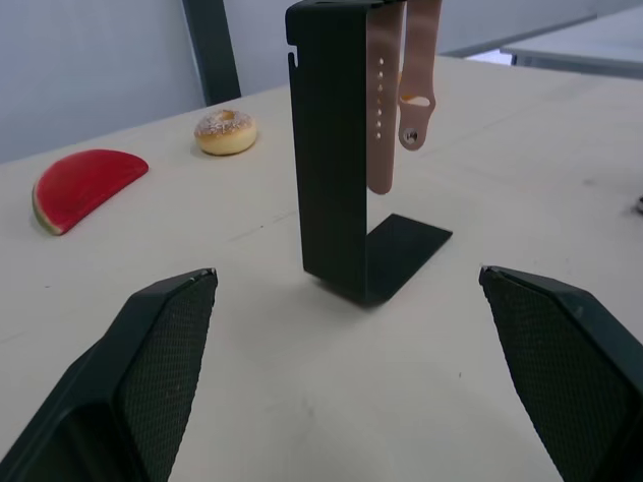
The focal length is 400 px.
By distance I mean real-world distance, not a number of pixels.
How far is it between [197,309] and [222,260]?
0.223m

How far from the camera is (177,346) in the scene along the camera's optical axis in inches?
2.94

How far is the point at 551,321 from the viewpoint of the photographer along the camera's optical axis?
7.3cm

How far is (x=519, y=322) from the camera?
0.278 feet

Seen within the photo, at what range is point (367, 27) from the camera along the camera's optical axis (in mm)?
178

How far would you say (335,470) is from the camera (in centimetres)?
17.2

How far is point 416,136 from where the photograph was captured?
0.253 meters

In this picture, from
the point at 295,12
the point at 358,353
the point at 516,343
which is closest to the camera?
the point at 516,343

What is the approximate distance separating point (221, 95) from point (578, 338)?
0.843 m

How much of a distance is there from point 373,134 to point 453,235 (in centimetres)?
13.5

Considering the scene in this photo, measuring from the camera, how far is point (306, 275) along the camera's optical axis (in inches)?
11.18

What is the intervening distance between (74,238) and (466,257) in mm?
334

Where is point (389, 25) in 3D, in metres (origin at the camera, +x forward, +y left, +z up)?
(0.184, -0.031, 0.100)

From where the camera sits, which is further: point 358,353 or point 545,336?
point 358,353

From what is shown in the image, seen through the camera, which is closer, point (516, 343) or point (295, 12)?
point (516, 343)

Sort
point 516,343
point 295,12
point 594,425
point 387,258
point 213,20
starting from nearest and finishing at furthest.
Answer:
1. point 594,425
2. point 516,343
3. point 295,12
4. point 387,258
5. point 213,20

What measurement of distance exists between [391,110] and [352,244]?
0.074 meters

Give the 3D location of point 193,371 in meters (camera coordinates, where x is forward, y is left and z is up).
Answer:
(0.083, 0.027, -0.027)

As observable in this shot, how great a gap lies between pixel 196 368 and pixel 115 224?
33.2 cm

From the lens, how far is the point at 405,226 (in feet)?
1.060

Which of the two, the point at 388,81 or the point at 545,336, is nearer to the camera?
the point at 545,336

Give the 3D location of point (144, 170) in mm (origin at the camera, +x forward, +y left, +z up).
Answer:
(458, 205, 82)

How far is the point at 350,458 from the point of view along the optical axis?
0.176 m
